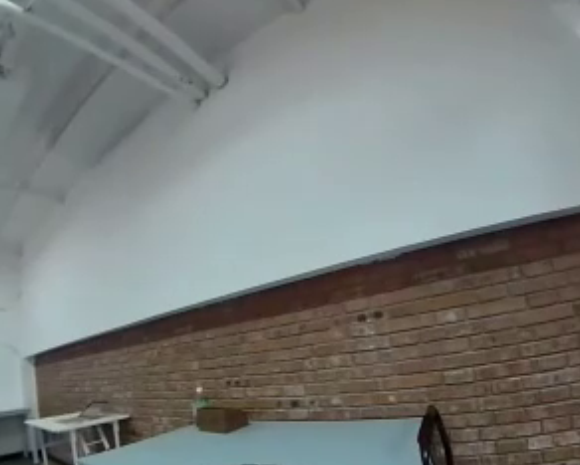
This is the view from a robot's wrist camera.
Work out how far the table seen at (294, 452) is from the camera's viewpoint. [m] Return JSON.

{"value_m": 0.80}

Can you tell if point (88, 110) is more than 3 meters away from the camera? Return JSON.

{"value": false}

What distance separates point (167, 181) from the camera, in m? Return JSON.

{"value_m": 1.95}

